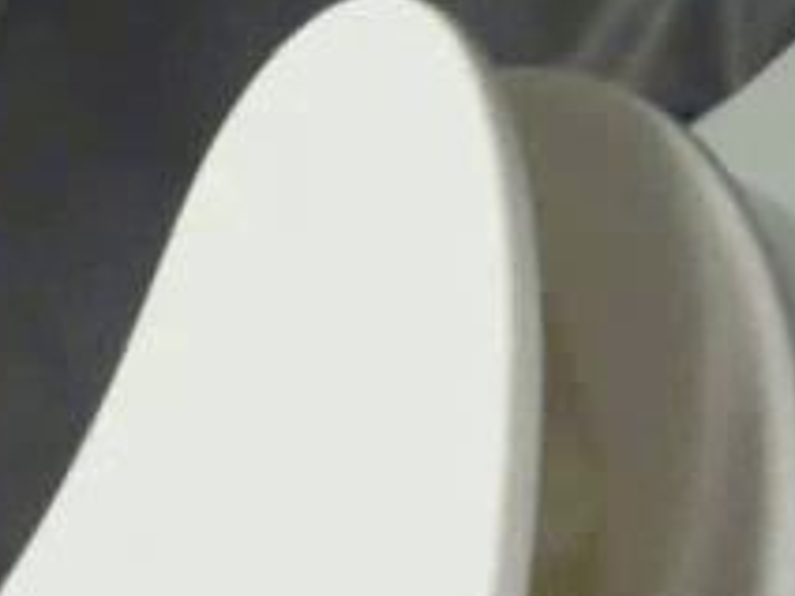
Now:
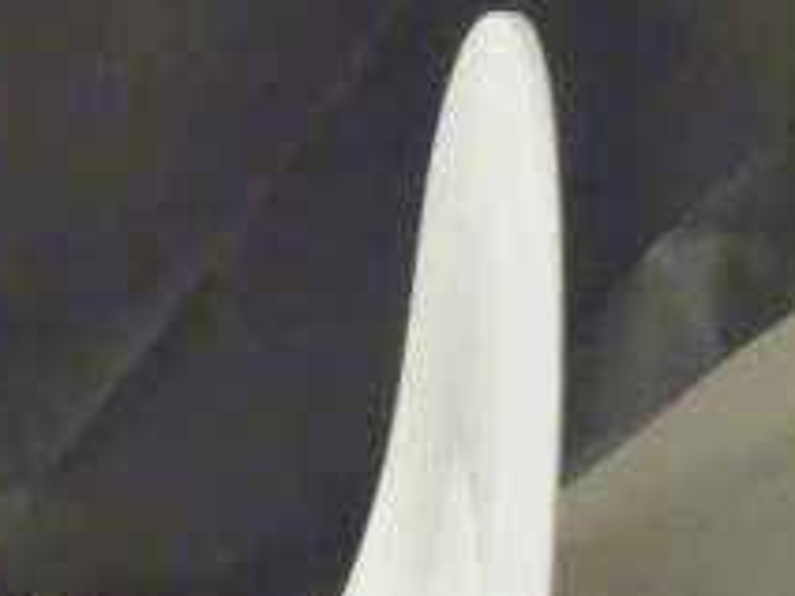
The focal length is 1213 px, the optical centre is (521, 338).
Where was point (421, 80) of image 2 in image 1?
[54, 20]
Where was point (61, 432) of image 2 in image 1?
out of view
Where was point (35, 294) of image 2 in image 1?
out of view
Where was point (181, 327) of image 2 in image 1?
out of view
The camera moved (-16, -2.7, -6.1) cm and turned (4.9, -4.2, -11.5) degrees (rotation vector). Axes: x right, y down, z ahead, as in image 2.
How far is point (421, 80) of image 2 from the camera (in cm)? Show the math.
Match in image 1: (54, 20)
Lens distortion: too large to triangulate
Depth by eye ≈ 96.8 cm
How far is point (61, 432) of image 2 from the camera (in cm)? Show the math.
Match in image 1: out of view, so can't triangulate
Depth by eye ≈ 112.3 cm
